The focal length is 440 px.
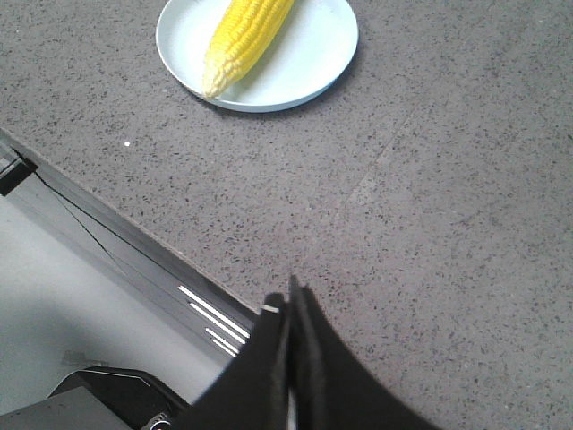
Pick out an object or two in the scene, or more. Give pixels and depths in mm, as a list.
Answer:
- plate (317, 54): 419 mm
- corn (246, 37): 368 mm

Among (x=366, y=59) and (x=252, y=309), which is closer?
(x=252, y=309)

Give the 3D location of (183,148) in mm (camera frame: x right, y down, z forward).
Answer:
(-83, -47, 367)

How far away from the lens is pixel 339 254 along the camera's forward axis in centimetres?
32.4

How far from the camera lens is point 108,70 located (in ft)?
1.335

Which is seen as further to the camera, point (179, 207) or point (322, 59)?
point (322, 59)

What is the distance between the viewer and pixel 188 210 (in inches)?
13.37

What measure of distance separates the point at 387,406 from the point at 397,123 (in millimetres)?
344

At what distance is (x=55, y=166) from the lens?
356 millimetres

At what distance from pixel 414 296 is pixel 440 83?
0.206m

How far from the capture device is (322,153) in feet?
1.205

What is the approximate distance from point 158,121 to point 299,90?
0.126 meters

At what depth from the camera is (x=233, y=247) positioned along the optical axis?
1.068 ft

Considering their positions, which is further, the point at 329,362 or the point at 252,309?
the point at 252,309

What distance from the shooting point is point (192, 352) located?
107.0 centimetres

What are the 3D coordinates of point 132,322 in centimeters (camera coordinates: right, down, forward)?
(-37.5, 29.2, 110.3)

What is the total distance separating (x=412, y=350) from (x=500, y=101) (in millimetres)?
242

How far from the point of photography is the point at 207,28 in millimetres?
431
